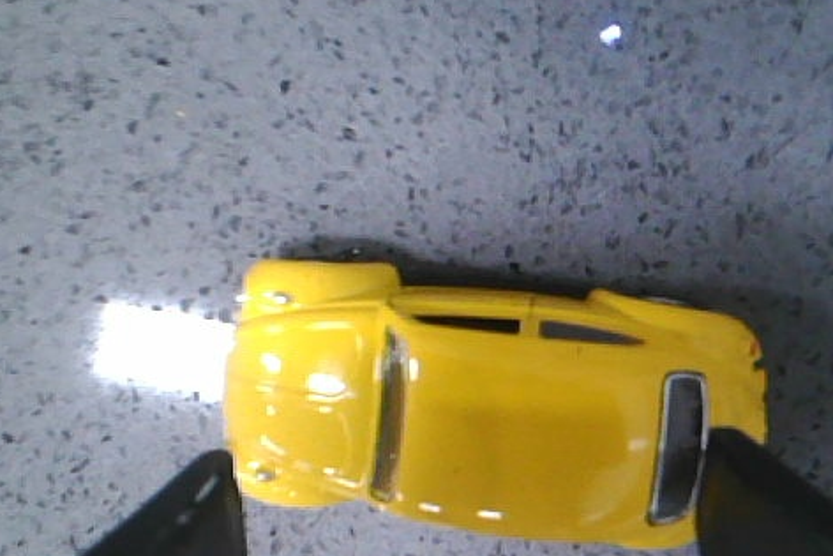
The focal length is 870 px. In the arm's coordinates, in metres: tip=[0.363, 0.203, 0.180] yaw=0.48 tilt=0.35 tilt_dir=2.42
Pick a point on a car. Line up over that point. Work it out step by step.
Car: at (493, 412)
Where the gripper would land: (505, 452)
Offset right in the image: about -0.002 m
Offset up in the image: about 0.007 m
Image right, in the arm's axes = (cos(yaw), sin(yaw)) = (cos(0.48), sin(0.48)) = (0.887, 0.462)
Image up, in the arm's axes = (-sin(yaw), cos(yaw)) = (-0.462, 0.887)
Move = offset right * image right + offset up * image up = -0.002 * (0.887, 0.462) + 0.007 * (-0.462, 0.887) = (-0.005, 0.005) m
Target = tip + move = (0.363, 0.203) + (-0.005, 0.005) = (0.358, 0.208) m
Length of the move = sqrt((-0.005)^2 + 0.005^2) = 0.007 m
Already lined up (within 0.02 m)? 0.007 < 0.02, so yes
